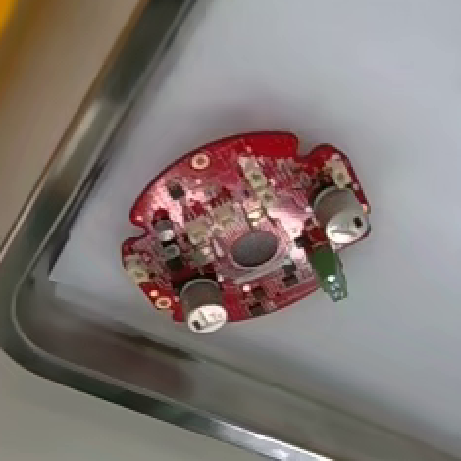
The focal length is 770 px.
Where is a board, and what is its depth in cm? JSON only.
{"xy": [240, 230], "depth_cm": 28.7}
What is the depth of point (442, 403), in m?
0.35
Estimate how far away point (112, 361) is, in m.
0.30
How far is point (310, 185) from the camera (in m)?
0.28
